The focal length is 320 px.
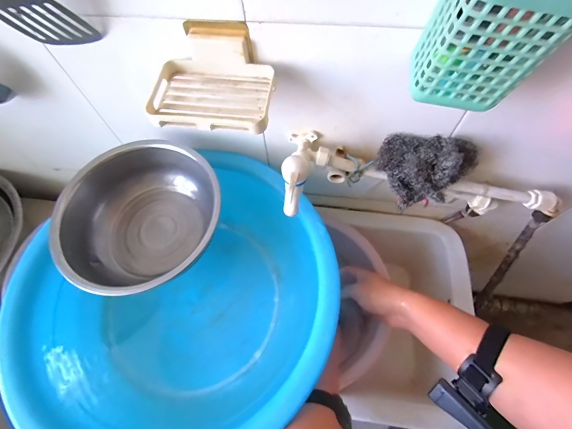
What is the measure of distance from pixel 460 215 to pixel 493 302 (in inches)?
26.59

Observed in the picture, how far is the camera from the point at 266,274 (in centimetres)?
54.8

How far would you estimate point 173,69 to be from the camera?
357 millimetres

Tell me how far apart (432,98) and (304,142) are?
7.55 inches

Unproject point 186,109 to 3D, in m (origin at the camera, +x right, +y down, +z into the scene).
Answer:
(-0.108, -0.114, 0.343)

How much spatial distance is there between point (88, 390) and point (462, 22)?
54.3 cm

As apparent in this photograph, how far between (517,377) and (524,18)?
0.328 m

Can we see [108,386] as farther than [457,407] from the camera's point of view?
Yes

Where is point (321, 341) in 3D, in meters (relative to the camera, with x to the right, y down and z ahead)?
(0.044, 0.156, 0.390)

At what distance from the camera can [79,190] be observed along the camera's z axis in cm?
41.9

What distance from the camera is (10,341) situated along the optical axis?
15.21 inches

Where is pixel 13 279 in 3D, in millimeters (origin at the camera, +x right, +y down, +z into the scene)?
(-366, 87, 422)

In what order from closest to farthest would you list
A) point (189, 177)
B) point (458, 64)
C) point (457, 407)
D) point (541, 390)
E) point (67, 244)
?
point (458, 64) < point (541, 390) < point (457, 407) < point (67, 244) < point (189, 177)

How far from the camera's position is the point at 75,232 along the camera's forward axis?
1.371 feet

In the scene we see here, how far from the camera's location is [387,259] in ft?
2.513

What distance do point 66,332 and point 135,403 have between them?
13.5 centimetres

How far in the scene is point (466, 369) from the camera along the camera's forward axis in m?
0.354

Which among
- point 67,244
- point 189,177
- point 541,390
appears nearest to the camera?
point 541,390

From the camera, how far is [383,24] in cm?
29.9

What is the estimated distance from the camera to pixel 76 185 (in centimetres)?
41.6

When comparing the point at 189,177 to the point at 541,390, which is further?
the point at 189,177

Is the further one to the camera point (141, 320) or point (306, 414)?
point (141, 320)

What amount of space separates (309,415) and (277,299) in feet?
0.635
